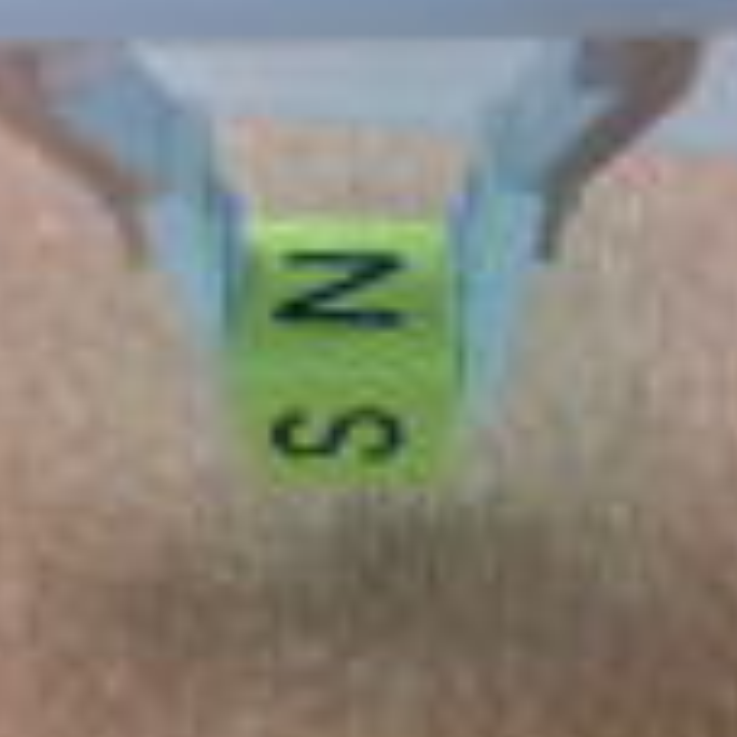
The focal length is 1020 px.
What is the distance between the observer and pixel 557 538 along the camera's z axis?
0.245m

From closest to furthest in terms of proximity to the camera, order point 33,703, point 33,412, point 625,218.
1. point 33,703
2. point 33,412
3. point 625,218

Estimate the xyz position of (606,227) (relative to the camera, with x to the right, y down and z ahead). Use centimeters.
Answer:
(7.4, -4.4, 32.0)

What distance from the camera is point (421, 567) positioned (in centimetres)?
23.8

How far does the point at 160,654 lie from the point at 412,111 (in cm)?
19.9

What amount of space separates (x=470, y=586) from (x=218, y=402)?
0.268ft

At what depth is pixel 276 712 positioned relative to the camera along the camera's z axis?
21.4 cm

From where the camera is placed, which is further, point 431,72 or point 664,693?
point 431,72

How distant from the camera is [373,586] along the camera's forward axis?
0.234 metres

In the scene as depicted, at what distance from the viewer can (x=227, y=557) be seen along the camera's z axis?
238 millimetres

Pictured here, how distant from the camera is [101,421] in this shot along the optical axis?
26.1 centimetres

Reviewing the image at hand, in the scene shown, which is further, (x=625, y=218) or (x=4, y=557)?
(x=625, y=218)

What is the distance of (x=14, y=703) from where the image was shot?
0.214 m

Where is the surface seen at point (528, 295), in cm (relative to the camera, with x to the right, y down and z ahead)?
(4.7, -2.1, 29.8)

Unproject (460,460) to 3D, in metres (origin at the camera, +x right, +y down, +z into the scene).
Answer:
(0.023, 0.023, 0.258)

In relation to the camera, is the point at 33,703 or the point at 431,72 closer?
the point at 33,703

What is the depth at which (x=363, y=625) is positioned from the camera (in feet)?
0.747

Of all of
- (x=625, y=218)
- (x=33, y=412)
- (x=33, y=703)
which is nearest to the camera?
(x=33, y=703)

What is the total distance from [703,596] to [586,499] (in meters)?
0.035

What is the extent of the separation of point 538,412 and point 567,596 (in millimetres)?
54

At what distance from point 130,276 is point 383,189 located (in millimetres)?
83

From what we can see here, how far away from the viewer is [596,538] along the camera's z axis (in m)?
0.245

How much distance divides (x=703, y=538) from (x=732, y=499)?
0.050 feet
